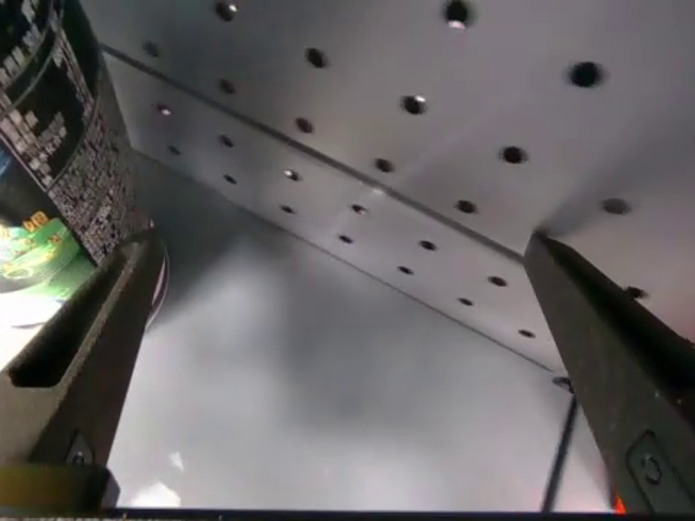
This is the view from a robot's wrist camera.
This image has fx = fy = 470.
Query: checking depth order, the spot at (458,206) or the spot at (239,431) nearer the camera?
Result: spot at (458,206)
Query: Does the spot at (647,382) appear closer to the camera than the spot at (138,405) in this picture? Answer yes or no.
Result: Yes.
Query: the depth at the spot at (355,251) in millimetres? Roughly is fine. Digits only.
Result: 189
